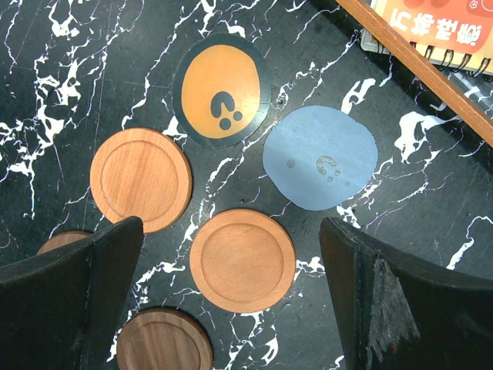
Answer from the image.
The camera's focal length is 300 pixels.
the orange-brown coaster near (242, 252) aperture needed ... 88 mm
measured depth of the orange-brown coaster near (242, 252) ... 254 mm
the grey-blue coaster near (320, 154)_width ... 81 mm
